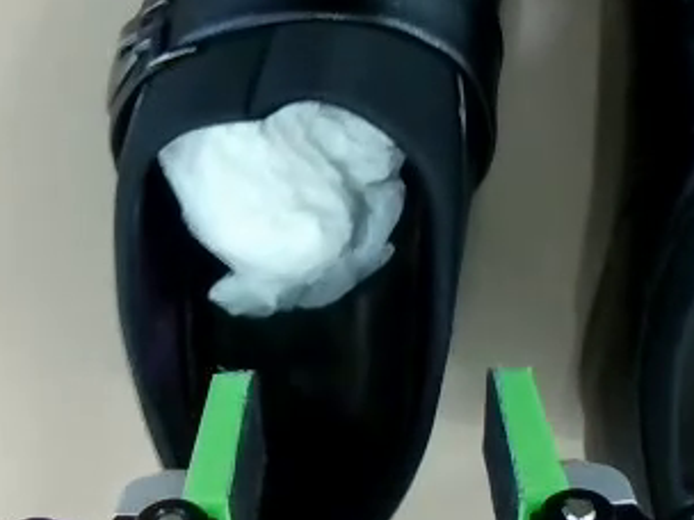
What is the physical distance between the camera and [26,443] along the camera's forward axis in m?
0.274

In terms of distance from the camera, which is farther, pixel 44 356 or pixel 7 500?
pixel 7 500

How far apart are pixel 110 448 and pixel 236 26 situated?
0.582ft

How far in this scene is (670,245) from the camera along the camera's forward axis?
15.2 cm

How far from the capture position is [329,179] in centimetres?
15.5

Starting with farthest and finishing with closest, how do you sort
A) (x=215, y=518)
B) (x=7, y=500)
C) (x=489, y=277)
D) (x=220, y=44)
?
(x=7, y=500) > (x=489, y=277) > (x=220, y=44) > (x=215, y=518)

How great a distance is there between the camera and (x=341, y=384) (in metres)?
0.163

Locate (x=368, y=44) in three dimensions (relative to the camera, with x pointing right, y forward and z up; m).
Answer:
(0.004, 0.139, 0.037)

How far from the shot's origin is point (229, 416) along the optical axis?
125 mm

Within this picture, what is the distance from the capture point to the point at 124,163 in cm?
15.1

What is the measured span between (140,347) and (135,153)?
4.0 centimetres

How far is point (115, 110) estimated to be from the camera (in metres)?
0.159

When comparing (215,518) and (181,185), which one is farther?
(181,185)

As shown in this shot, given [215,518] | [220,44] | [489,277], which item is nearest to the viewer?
[215,518]

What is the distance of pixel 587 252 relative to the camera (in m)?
0.238

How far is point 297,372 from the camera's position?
0.539 ft

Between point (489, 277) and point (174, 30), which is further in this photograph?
point (489, 277)

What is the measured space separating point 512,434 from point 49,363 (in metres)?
0.188

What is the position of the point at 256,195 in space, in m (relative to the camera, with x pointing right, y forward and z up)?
(-0.017, 0.155, 0.012)

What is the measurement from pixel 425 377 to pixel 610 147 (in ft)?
0.360

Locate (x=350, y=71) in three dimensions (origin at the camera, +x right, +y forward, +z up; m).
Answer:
(0.001, 0.137, 0.032)

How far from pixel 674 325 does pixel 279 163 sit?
83 millimetres

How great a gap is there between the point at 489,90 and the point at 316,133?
0.034m
